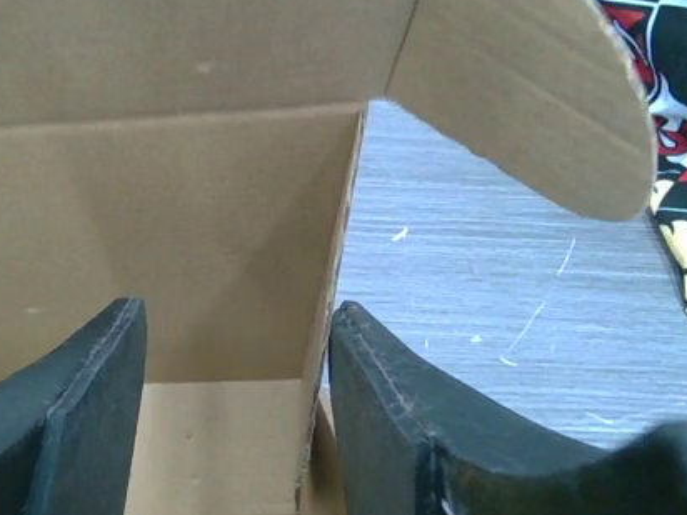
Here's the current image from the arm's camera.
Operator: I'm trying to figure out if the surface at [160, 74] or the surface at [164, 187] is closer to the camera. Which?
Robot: The surface at [160, 74].
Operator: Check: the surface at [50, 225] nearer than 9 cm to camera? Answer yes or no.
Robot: No.
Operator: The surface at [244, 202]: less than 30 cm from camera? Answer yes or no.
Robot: Yes.
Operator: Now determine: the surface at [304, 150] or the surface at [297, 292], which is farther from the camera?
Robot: The surface at [297, 292].
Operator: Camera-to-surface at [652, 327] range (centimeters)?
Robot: Around 39.8 cm.
